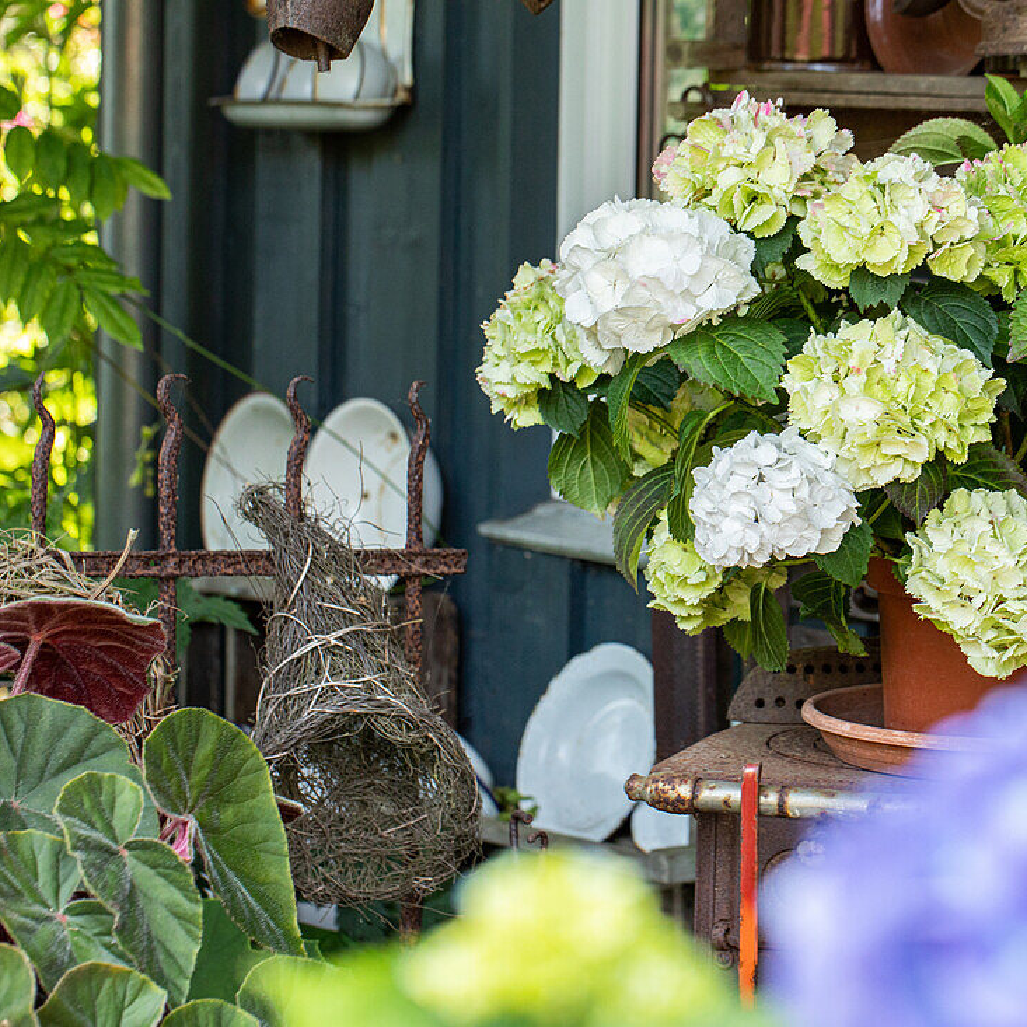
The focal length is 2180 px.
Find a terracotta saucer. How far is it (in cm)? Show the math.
Position in the image: (872, 733)
Endpoints: (802, 709), (984, 747)
Span in pixels = √((984 - 802)² + (747 - 709)²) = 186 px
Real span ≈ 15.7 cm
Distance = focal length × real span / span in pixels = 2180 × 15.7 / 186 = 184.0 cm
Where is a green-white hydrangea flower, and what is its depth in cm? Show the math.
Position in the image: (890, 398)
Endpoints: (785, 388), (994, 408)
Span in pixels = √((994 - 785)² + (408 - 388)²) = 210 px
Real span ≈ 16.2 cm
Distance = focal length × real span / span in pixels = 2180 × 16.2 / 210 = 168.2 cm
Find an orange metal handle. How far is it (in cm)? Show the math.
Position in the image: (750, 884)
Endpoints: (750, 764), (750, 1008)
Span in pixels = 1008 - 764 = 244 px
Real span ≈ 19.8 cm
Distance = focal length × real span / span in pixels = 2180 × 19.8 / 244 = 176.9 cm
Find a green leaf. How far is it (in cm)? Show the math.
Position in the image: (227, 817)
Endpoints: (174, 713), (292, 950)
Span in pixels = √((292 - 174)² + (950 - 713)²) = 265 px
Real span ≈ 17.6 cm
Distance = focal length × real span / span in pixels = 2180 × 17.6 / 265 = 144.8 cm
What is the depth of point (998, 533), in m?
1.717
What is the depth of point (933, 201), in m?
1.720
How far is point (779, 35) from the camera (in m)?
2.612
